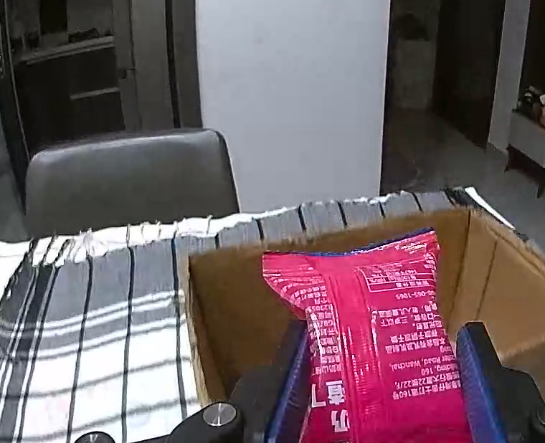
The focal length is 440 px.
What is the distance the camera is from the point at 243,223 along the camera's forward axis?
2.111 feet

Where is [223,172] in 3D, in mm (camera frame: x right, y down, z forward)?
(-79, -77, 698)

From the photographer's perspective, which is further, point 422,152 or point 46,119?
point 46,119

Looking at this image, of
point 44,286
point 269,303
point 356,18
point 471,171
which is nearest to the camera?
point 269,303

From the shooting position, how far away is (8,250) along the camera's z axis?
0.627 m

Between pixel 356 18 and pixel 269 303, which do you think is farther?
pixel 356 18

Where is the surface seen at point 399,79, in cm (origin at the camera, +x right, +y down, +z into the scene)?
(98.7, -115.7, 332.0)

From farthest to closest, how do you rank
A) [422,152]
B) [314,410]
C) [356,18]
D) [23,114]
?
[23,114]
[422,152]
[356,18]
[314,410]

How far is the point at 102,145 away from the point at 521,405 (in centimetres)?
72.1

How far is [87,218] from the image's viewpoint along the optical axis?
681 millimetres

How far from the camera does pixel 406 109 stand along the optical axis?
345.5 centimetres

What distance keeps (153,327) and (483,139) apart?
2.801 meters

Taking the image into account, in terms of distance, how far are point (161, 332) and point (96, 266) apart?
179mm

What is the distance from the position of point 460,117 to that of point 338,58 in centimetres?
205.3

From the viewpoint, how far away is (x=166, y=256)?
1.917 feet

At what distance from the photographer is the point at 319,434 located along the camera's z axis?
99mm

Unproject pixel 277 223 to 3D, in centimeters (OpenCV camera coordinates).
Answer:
(0.8, 0.3, 63.7)

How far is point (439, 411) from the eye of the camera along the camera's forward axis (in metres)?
0.098

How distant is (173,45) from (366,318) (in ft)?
4.330

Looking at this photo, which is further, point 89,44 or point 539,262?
point 89,44

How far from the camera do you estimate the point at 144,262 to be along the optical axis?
0.576 metres

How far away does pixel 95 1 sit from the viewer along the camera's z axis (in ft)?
10.197

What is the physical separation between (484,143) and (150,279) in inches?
107.13
